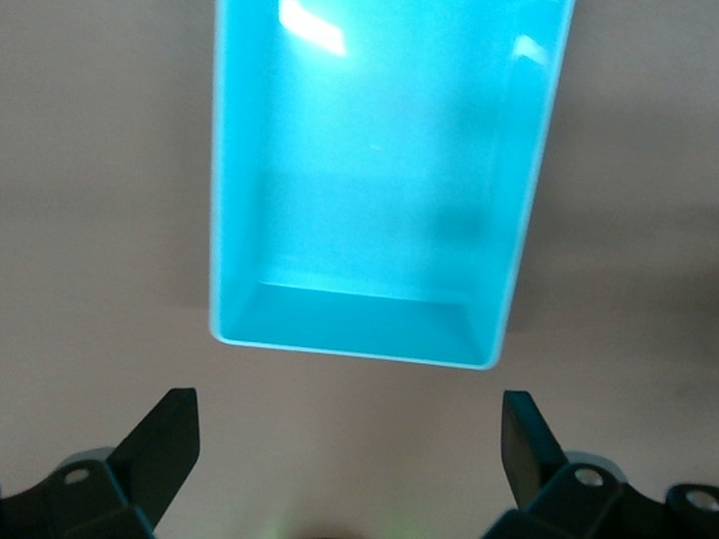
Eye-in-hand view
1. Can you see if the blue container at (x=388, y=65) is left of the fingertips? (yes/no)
No.
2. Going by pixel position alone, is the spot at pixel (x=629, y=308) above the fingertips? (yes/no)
Yes.
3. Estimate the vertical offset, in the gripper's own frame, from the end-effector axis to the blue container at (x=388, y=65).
17.8 centimeters up.
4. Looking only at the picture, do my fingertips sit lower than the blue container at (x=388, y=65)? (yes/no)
Yes.
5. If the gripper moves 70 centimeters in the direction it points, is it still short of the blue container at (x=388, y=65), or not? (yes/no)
No.
